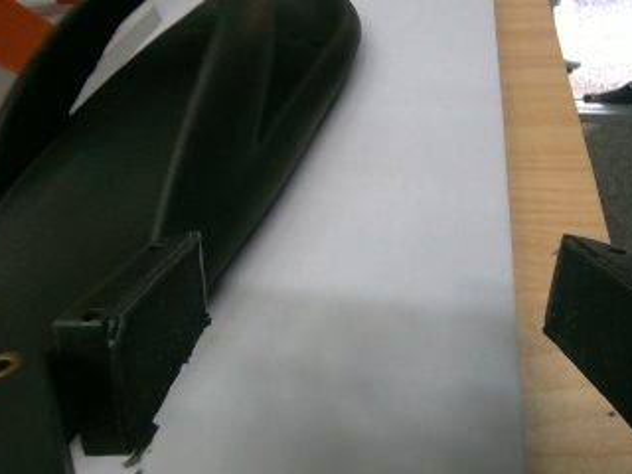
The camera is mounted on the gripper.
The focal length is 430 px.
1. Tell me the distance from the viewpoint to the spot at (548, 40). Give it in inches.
Somewhere near 10.0 inches.
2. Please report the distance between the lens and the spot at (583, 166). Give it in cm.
About 18.5 centimetres.
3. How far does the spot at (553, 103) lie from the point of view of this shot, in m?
Approximately 0.214 metres.
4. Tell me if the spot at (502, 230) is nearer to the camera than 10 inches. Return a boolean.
true
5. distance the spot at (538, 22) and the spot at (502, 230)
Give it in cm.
roughly 19.6 centimetres
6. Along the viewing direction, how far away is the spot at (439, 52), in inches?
It's roughly 8.9 inches from the lens.
